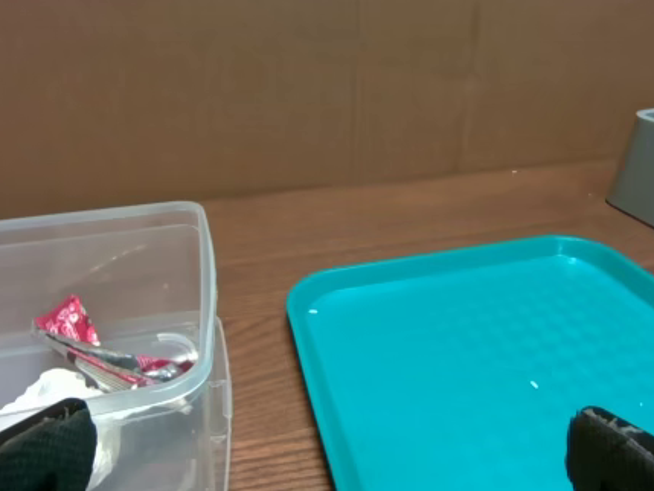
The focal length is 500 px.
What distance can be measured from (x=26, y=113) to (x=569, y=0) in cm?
62.3

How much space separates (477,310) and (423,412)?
12.0 centimetres

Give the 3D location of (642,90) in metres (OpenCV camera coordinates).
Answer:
(0.426, -0.209, 0.659)

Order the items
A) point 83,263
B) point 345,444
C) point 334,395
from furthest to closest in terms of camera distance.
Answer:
point 83,263 > point 334,395 > point 345,444

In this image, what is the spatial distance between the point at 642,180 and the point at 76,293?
1.842ft

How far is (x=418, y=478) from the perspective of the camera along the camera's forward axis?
0.269 meters

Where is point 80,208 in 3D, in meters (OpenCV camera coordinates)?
(-0.289, -0.044, 0.582)

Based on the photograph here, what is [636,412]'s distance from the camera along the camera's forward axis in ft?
0.995

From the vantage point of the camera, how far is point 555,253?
1.525ft

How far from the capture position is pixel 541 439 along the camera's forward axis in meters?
0.287

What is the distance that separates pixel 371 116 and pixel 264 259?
235 millimetres

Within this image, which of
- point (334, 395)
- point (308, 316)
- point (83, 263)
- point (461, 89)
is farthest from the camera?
point (461, 89)

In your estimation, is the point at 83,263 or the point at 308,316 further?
the point at 308,316

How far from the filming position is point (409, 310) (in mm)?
399

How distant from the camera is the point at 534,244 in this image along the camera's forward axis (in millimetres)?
464

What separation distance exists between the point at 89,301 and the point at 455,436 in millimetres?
268

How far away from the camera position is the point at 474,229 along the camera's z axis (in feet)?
1.726

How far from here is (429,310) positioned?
39.8 cm

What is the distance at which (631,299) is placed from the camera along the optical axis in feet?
1.326

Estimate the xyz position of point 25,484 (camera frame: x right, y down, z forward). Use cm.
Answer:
(-4.6, 3.6, 7.5)

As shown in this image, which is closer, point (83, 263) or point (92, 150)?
point (83, 263)

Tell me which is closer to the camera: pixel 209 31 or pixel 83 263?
pixel 83 263

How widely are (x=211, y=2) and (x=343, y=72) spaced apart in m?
0.158
